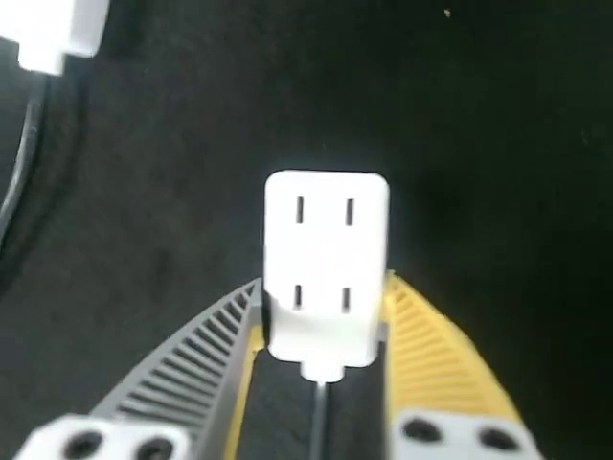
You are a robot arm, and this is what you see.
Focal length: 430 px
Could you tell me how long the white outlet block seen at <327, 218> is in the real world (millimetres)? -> around 57 mm
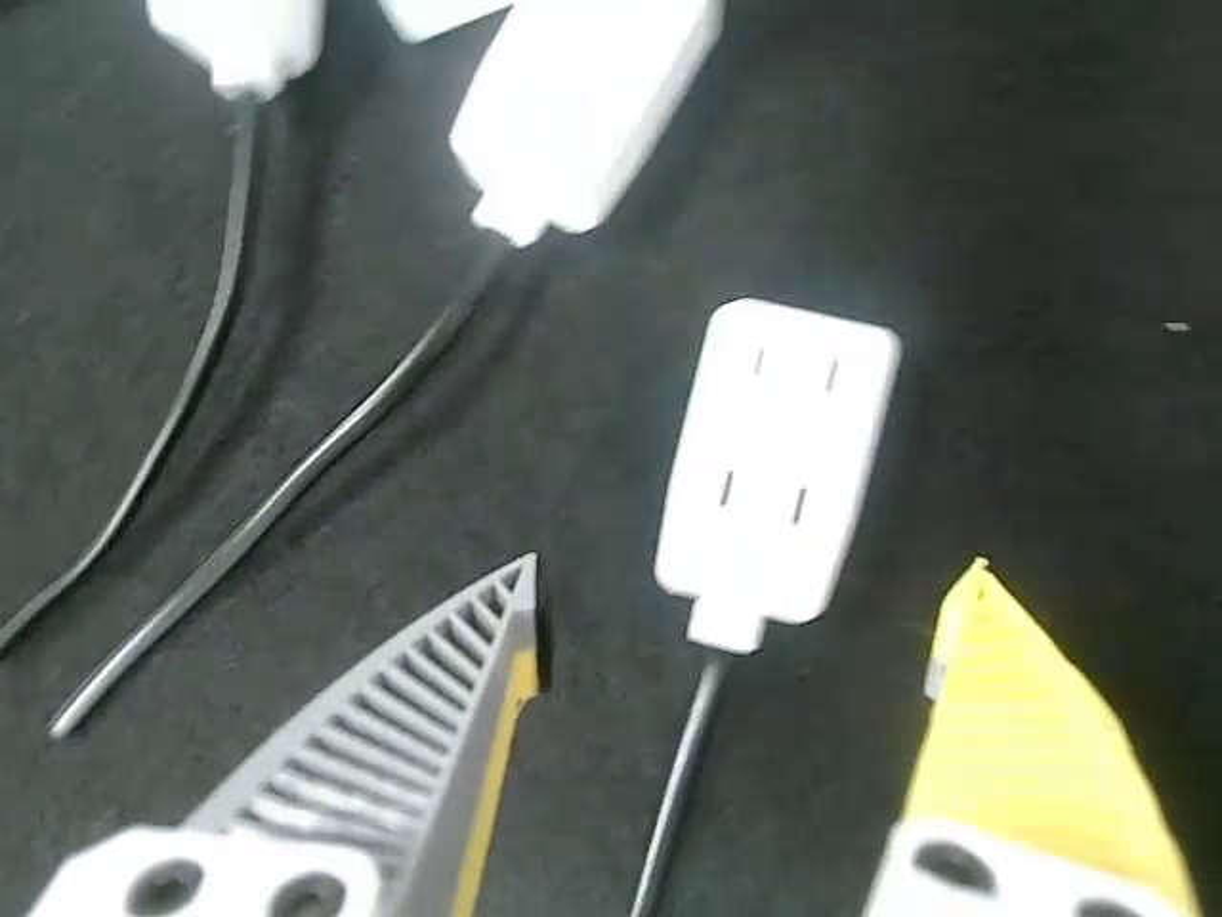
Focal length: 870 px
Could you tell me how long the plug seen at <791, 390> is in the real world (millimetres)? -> around 58 mm
